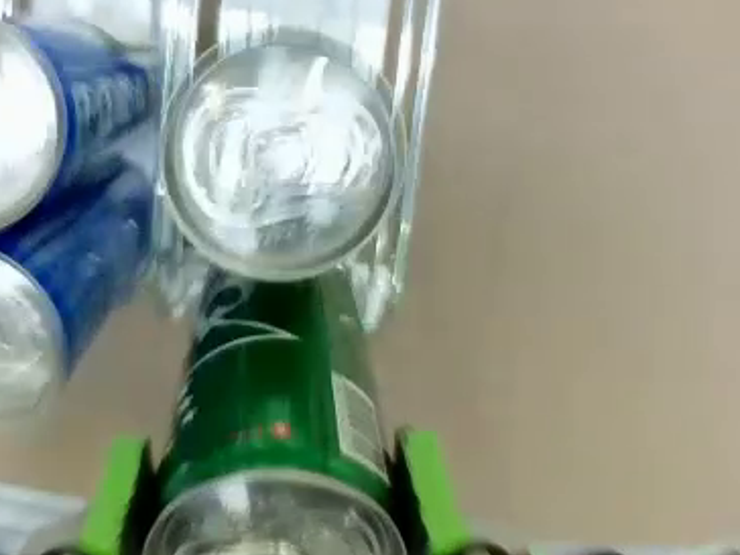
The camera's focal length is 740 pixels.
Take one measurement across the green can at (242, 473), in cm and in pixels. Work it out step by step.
Real size ≈ 3.9 cm
Opposite edges: (161, 475), (385, 471)
Size in the image = √((385 - 161)² + (475 - 471)²) = 224 px
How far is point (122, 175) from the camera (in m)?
0.265
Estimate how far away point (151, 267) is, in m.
0.310
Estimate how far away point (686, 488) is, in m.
0.344
